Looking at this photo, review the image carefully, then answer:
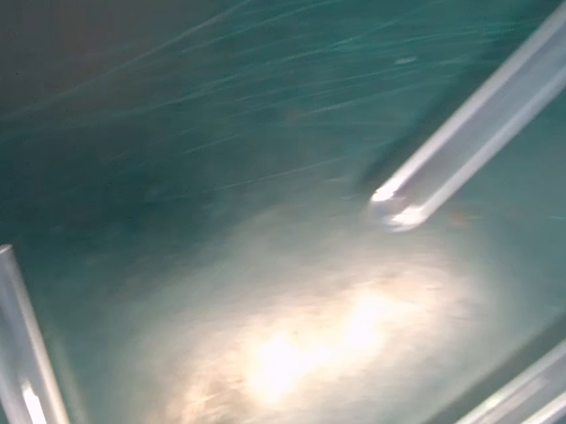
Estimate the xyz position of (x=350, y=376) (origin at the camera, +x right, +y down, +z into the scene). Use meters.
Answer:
(0.022, 0.053, 0.165)

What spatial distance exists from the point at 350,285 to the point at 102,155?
3.55 inches

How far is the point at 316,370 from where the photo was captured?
16.1cm

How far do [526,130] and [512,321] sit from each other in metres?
0.063

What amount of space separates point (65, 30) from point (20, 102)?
0.077ft

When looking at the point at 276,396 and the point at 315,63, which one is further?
the point at 276,396

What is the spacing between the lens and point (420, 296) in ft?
0.533

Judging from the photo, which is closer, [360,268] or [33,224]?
[33,224]

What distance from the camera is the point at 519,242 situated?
0.166m

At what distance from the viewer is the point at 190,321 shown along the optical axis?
0.145 metres

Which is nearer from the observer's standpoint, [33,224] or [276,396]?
[33,224]

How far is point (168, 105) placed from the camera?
5.01 inches

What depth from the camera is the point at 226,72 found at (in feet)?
0.423

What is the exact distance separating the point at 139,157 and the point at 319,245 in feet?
0.208

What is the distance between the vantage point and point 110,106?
12.3cm

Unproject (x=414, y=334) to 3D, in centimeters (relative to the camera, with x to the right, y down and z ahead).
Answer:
(4.4, 3.9, 16.6)

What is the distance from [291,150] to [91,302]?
78 millimetres

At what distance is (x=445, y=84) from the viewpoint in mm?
146

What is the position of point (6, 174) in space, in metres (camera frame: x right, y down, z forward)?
(-0.083, -0.011, 0.121)

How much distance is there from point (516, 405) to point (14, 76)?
7.94 inches

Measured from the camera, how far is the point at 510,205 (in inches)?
6.35
